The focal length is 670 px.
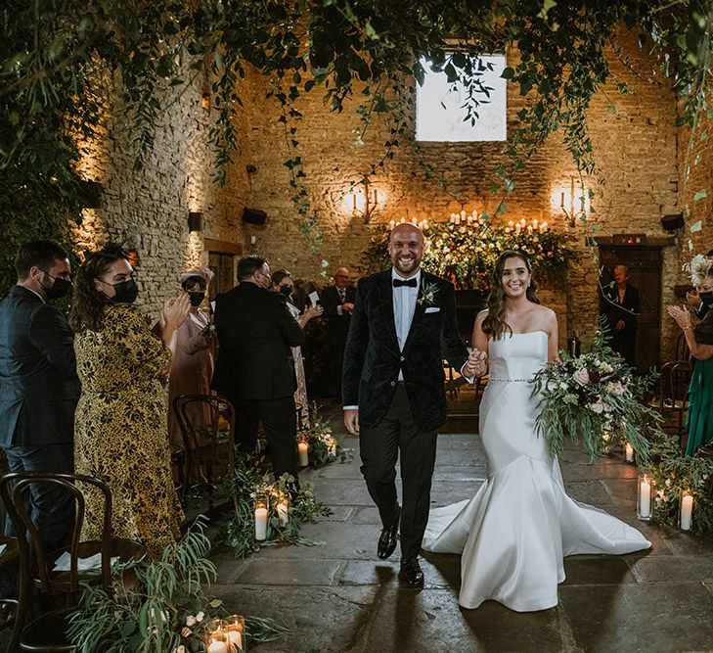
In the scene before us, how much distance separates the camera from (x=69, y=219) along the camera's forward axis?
19.9 feet

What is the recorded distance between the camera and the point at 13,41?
317 cm

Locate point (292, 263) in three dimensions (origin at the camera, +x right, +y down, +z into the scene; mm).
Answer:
(-1140, -1123, 11938)

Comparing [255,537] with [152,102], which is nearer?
[152,102]

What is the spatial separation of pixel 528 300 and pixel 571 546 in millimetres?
1414

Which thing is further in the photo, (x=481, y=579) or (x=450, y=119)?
(x=450, y=119)

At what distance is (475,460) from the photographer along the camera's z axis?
5977 mm

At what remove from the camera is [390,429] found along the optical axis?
11.3ft

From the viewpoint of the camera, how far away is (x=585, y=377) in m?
3.32

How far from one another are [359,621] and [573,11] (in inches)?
107

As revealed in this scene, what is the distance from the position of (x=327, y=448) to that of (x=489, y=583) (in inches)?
117

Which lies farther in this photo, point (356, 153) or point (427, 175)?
point (356, 153)

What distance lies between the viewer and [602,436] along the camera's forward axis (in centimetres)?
346

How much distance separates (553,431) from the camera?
10.9ft

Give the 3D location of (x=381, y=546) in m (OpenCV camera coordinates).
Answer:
(0.14, 1.22, 3.68)

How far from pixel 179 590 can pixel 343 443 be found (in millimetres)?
4229

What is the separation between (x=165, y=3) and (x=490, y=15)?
1183mm

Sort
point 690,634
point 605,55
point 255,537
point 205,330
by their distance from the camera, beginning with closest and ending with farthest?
point 690,634 < point 255,537 < point 205,330 < point 605,55

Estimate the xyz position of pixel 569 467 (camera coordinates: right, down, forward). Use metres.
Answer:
(1.82, 1.20, 5.68)

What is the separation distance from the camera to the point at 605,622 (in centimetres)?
295

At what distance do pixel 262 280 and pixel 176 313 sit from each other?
52.1 inches

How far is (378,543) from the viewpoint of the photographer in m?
3.71

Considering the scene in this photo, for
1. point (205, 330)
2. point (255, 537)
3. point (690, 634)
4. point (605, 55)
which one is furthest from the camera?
point (605, 55)
